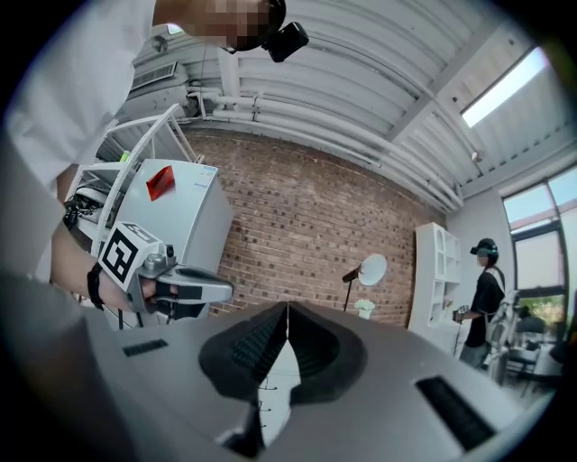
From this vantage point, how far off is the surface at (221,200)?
0.742 meters
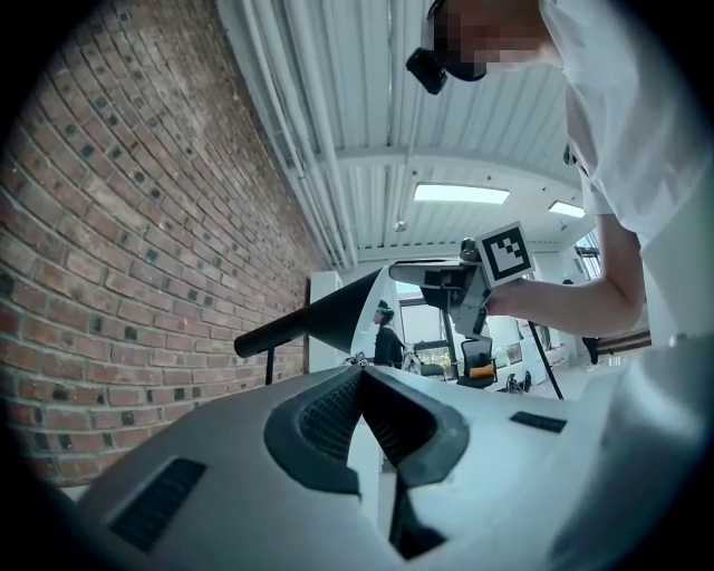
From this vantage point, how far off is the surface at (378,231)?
2.773 meters
